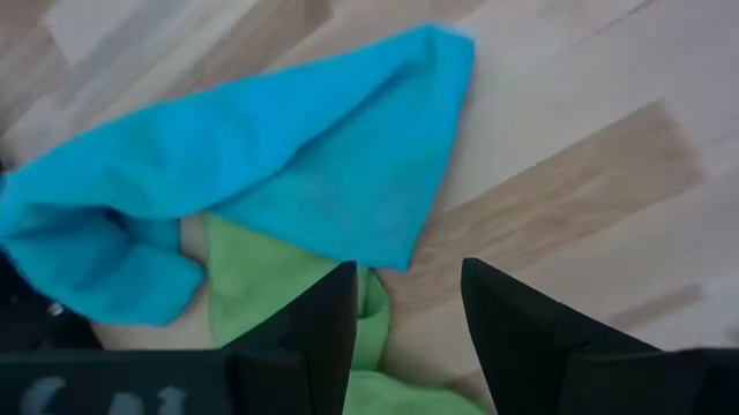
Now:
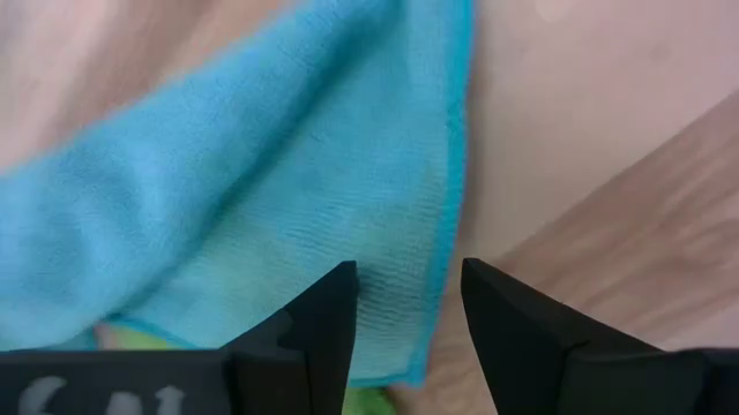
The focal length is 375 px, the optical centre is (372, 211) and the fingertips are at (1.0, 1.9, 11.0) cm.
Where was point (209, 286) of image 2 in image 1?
[285, 195]
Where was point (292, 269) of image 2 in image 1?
[341, 193]
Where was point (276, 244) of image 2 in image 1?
[334, 178]
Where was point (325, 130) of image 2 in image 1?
[377, 114]
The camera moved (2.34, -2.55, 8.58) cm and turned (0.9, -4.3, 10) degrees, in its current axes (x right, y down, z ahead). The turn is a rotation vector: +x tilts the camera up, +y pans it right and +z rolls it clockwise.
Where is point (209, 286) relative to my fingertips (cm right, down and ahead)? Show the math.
Match in image 1: (285, 195)
Lens distortion: small
With the camera's turn undone = (285, 195) rotated by (-0.9, 4.3, -10) degrees = (313, 214)
Shift in x = 313 − 209 = 104 px
Pixels from centre = 313 − 372 = -59 px
Depth = (focal length × move right − pixels from centre × move ahead) ÷ shift = (375 × 2.34 − (-59) × 8.58) ÷ 104 = (877.5 − (-506.22)) ÷ 104 = 1383.72 ÷ 104 = 13.3 cm
Right of the camera = (x − centre x) × depth ÷ focal length = (209 − 372) × 13.3 ÷ 375 = -5.8 cm
Down from the camera = (y − centre y) × depth ÷ focal length = (286 − 211) × 13.3 ÷ 375 = 2.7 cm
From the fingertips = (right, down, depth) − fingertips = (-5.8, 2.7, 13.3) − (1.0, 1.9, 11.0) = (-6.8, 0.8, 2.3) cm
Is that point where the fingertips would close? no
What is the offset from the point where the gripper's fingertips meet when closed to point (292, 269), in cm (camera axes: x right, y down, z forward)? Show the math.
Match in image 1: (341, 193)
Lens distortion: small
With the camera's turn undone = (341, 193) rotated by (-0.9, 4.3, -10) degrees = (367, 202)
Shift in x = 367 − 292 = 75 px
Pixels from centre = 367 − 372 = -5 px
Depth = (focal length × move right − pixels from centre × move ahead) ÷ shift = (375 × 2.34 − (-5) × 8.58) ÷ 75 = (877.5 − (-42.9)) ÷ 75 = 920.4 ÷ 75 = 12.3 cm
Right of the camera = (x − centre x) × depth ÷ focal length = (292 − 372) × 12.3 ÷ 375 = -2.6 cm
Down from the camera = (y − centre y) × depth ÷ focal length = (269 − 211) × 12.3 ÷ 375 = 1.9 cm
From the fingertips = (right, down, depth) − fingertips = (-2.6, 1.9, 12.3) − (1.0, 1.9, 11.0) = (-3.6, 0.0, 1.3) cm
Is that point where the fingertips would close? maybe
